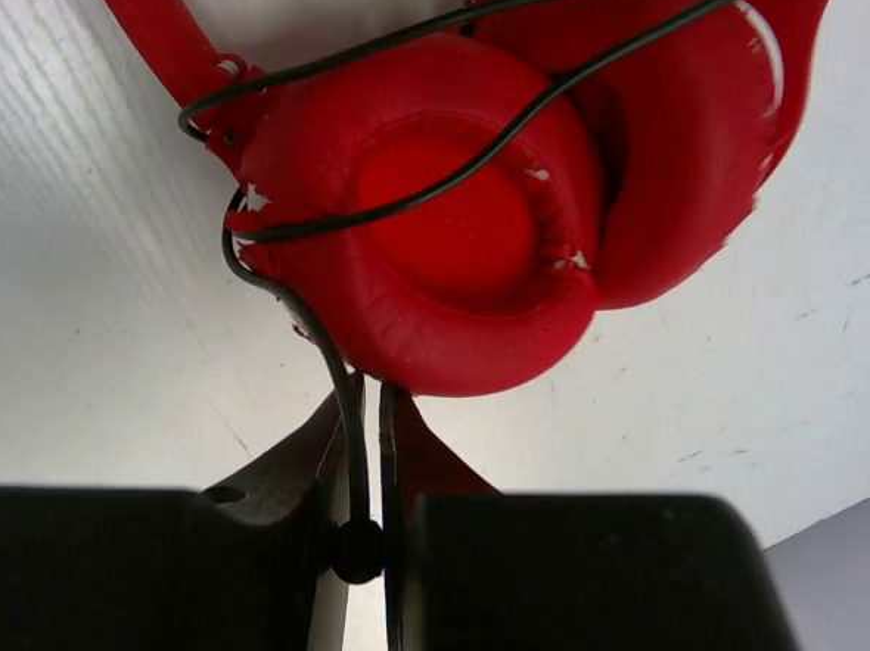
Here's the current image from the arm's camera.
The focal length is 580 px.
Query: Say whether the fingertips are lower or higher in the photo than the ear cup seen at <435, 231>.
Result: Lower.
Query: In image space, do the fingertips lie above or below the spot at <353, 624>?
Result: Above.
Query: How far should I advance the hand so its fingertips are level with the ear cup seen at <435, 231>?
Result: 7mm.
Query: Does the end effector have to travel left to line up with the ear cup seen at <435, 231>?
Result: Nope.
